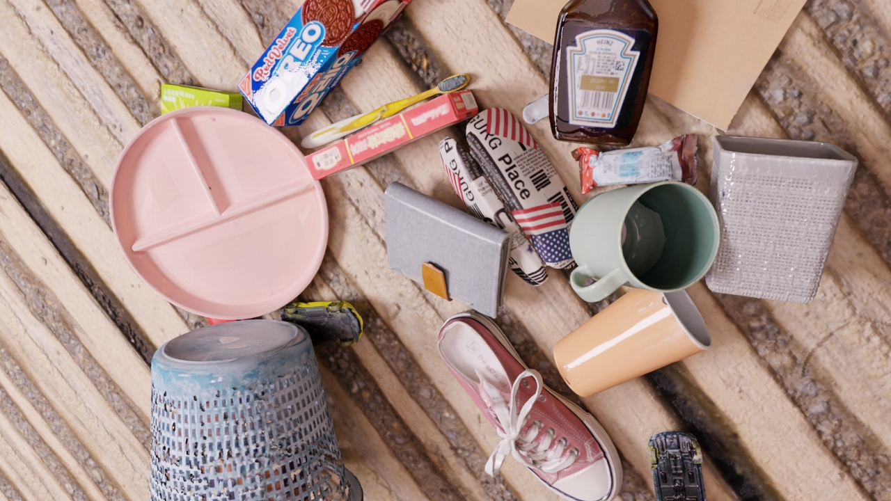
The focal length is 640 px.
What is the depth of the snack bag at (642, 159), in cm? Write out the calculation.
Opposite edges: (580, 172), (695, 159)
Actual size ≈ 10.1 cm
Size in pixels = √((695 − 580)² + (172 − 159)²) = 116 px
Distance = focal length × actual size / size in pixels = 640 × 10.1 / 116 = 55.7 cm
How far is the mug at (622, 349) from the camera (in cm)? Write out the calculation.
Opposite edges: (556, 365), (698, 309)
Actual size ≈ 13.8 cm
Size in pixels = √((698 − 556)² + (365 − 309)²) = 153 px
Distance = focal length × actual size / size in pixels = 640 × 13.8 / 153 = 57.7 cm
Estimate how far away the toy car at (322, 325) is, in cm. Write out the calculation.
Opposite edges: (281, 319), (362, 319)
Actual size ≈ 8.7 cm
Size in pixels = 362 − 281 = 81 px
Distance = focal length × actual size / size in pixels = 640 × 8.7 / 81 = 68.7 cm
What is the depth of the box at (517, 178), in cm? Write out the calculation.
Opposite edges: (466, 122), (572, 267)
Actual size ≈ 16.5 cm
Size in pixels = √((572 − 466)² + (267 − 122)²) = 180 px
Distance = focal length × actual size / size in pixels = 640 × 16.5 / 180 = 58.7 cm
